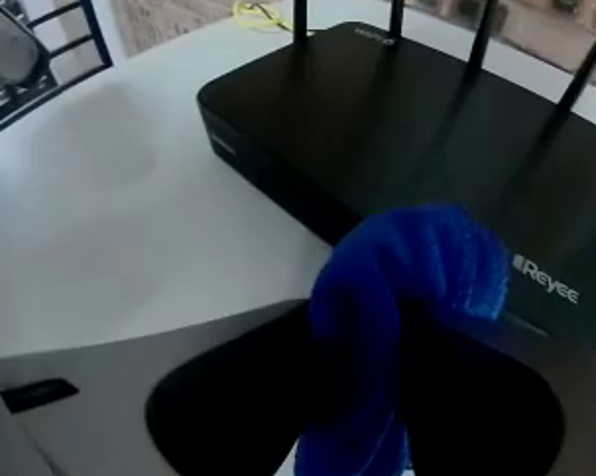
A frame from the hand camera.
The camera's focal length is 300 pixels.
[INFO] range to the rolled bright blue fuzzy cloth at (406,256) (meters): 0.10
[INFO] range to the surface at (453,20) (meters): 0.31
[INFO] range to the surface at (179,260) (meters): 0.17
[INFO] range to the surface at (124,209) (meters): 0.19
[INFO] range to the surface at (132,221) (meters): 0.19
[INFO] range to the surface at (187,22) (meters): 0.84
